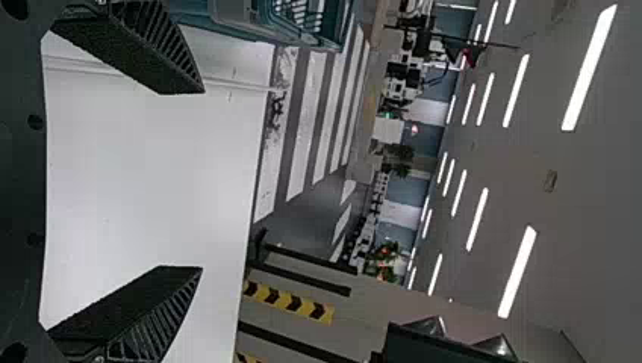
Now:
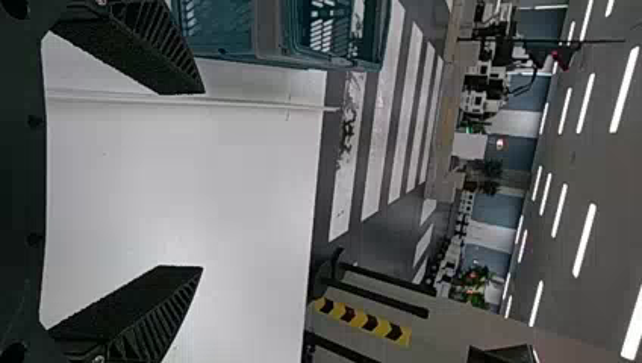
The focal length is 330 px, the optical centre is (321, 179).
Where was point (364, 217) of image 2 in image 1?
[288, 197]
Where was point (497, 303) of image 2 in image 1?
[403, 274]
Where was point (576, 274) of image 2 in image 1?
[468, 250]
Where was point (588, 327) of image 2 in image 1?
[475, 292]
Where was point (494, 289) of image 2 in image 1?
[402, 262]
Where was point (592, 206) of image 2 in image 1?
[485, 190]
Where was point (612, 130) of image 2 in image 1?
[505, 125]
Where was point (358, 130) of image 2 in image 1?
[287, 109]
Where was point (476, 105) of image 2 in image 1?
[396, 91]
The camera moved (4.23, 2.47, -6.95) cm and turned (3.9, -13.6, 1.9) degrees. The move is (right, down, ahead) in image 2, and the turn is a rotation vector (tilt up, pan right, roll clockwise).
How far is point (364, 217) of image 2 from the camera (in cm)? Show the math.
Same point in image 1: (288, 197)
Lens distortion: small
Corrected for the turn = (288, 197) rotated by (-3.9, 13.6, -1.9) degrees = (368, 220)
Shift in x = 368 - 364 = 4 px, too small to triangulate
Estimated depth ≈ 352.0 cm
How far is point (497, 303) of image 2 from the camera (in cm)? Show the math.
Same point in image 1: (403, 274)
Lens distortion: small
Corrected for the turn = (403, 274) rotated by (-3.9, 13.6, -1.9) degrees = (500, 305)
Shift in x = 500 - 497 = 3 px, too small to triangulate
Estimated depth ≈ 1212.4 cm
